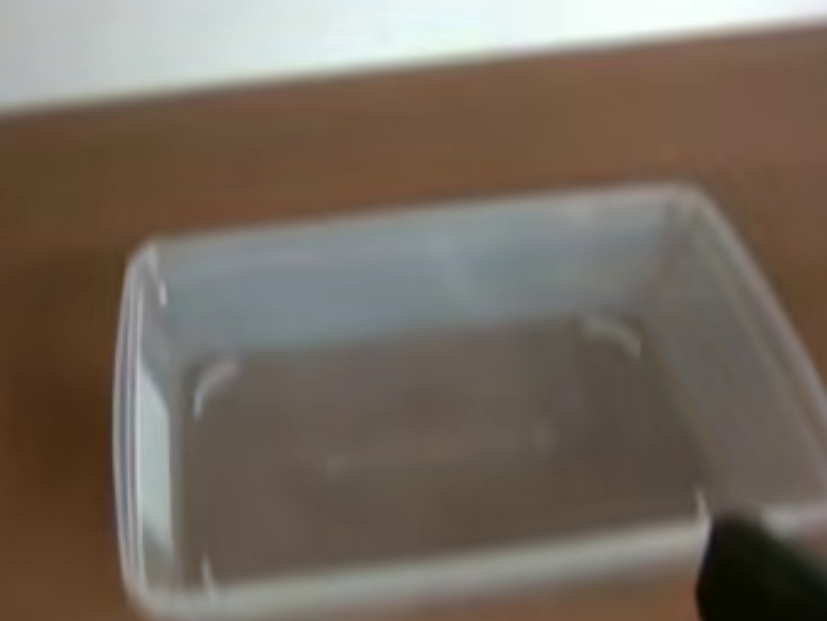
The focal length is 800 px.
**Question:** How big is the container along its longest side? Give it in meters.
**Answer:** Based on the photo, the length of the container is estimated at 0.319 m.

